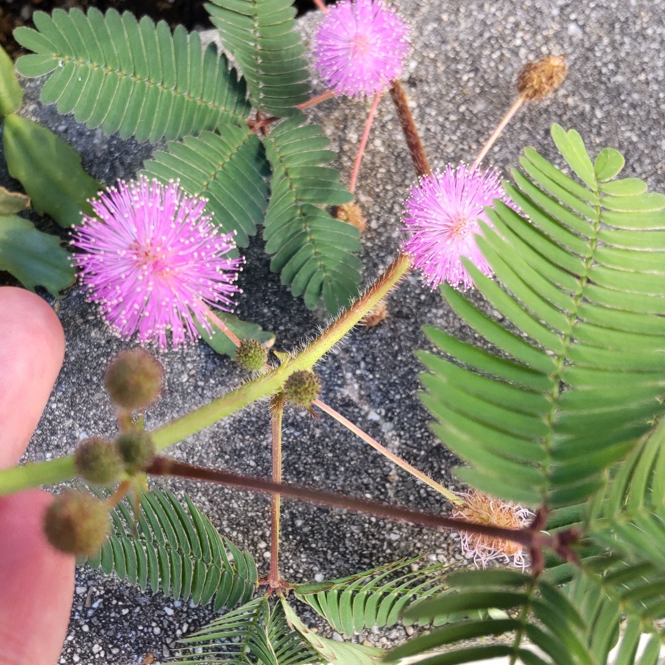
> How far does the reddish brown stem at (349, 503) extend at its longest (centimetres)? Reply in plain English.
Lengthwise, the reddish brown stem at (349, 503) comes in at around 3.8 cm.
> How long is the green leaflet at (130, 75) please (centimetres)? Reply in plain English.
Measured end to end, the green leaflet at (130, 75) is approximately 3.3 cm.
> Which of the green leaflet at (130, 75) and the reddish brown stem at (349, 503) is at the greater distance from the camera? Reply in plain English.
When the green leaflet at (130, 75) and the reddish brown stem at (349, 503) are compared by camera distance, the farther is the green leaflet.
